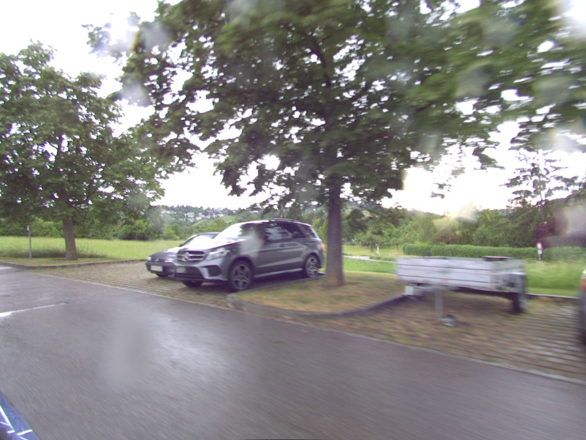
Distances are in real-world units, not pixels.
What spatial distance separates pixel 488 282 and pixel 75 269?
13.4 m

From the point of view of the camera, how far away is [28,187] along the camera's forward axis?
17178 mm

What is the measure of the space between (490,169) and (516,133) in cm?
305

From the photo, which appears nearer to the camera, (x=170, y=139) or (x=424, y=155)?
(x=424, y=155)

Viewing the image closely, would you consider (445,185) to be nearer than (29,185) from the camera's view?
Yes

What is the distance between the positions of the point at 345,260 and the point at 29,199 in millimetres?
16696

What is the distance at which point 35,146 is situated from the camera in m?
14.9

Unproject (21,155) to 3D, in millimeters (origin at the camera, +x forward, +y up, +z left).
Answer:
(16135, 2802, 12195)

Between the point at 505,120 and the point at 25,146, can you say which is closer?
the point at 505,120

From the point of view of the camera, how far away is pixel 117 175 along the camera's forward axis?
51.9 ft

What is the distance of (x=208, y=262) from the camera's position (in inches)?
312

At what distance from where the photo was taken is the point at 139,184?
697 inches

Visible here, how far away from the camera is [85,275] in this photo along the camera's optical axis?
38.5 ft

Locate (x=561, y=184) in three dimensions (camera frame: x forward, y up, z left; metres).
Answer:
(41.61, 3.87, -30.05)

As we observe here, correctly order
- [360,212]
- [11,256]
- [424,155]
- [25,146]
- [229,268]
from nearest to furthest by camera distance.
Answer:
[424,155] < [229,268] < [360,212] < [25,146] < [11,256]

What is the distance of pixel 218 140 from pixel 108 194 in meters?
11.7

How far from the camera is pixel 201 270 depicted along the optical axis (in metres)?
8.00

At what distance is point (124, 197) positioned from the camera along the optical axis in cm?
1946

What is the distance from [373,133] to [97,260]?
14.5 meters

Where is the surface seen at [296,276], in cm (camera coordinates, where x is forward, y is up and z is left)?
(1119, -168, -9)

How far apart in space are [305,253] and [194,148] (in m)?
4.08

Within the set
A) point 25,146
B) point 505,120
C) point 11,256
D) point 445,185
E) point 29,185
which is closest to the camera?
point 505,120

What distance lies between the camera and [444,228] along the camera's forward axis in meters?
58.3
